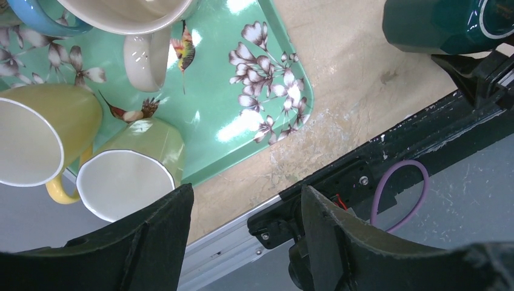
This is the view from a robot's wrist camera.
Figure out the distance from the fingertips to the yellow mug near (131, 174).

About 16.2 cm.

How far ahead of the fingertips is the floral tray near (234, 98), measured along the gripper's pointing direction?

About 17.7 cm.

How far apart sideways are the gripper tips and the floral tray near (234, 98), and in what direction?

2.4 cm to the left.

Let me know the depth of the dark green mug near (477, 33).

About 20.8 cm.

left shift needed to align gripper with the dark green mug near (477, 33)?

No.

